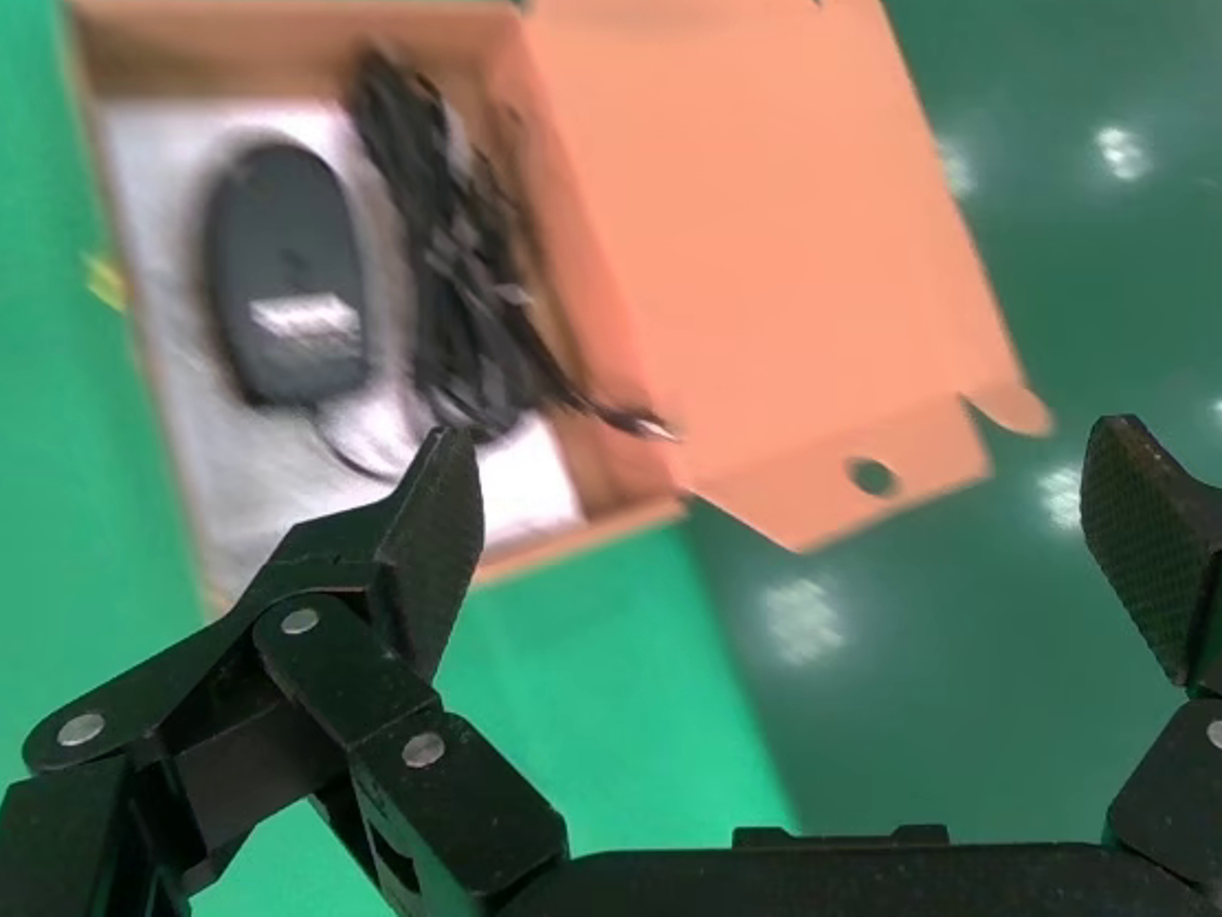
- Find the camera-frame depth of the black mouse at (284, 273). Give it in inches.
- 14.6 in
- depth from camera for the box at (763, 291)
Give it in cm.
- 42.3 cm
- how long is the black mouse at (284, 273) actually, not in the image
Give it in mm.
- 109 mm
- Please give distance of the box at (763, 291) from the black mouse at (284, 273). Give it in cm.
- 19.5 cm
